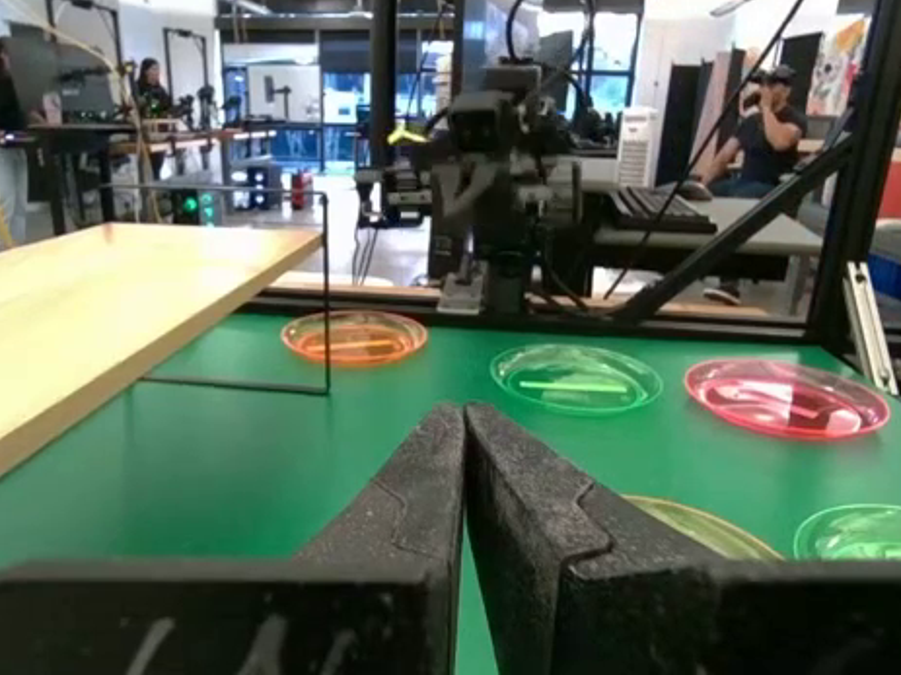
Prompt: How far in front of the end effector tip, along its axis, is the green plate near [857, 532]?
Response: 0.224 meters

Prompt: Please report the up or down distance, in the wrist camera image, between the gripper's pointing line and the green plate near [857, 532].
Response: 0.193 meters down

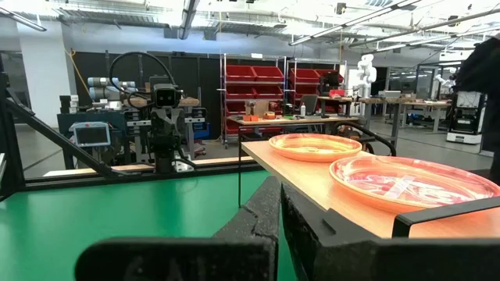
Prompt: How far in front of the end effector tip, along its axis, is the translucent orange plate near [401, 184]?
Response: 0.140 meters

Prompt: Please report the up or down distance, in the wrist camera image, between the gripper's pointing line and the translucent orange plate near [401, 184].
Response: 0.082 meters down

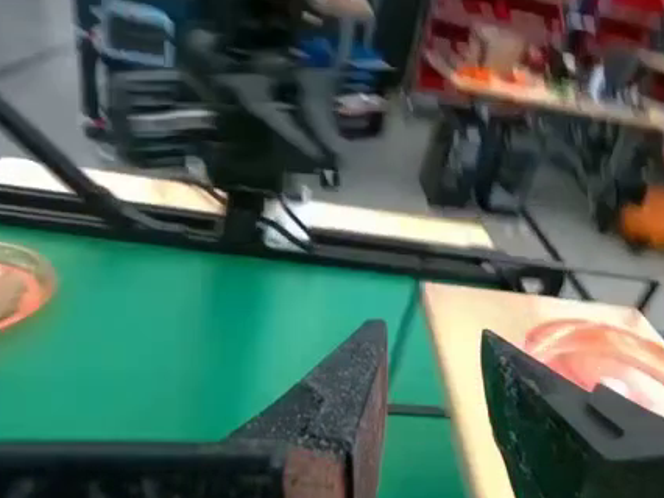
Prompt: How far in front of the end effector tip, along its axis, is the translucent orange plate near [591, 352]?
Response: 0.216 meters

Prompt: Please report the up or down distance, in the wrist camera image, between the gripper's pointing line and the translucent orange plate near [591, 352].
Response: 0.139 meters down

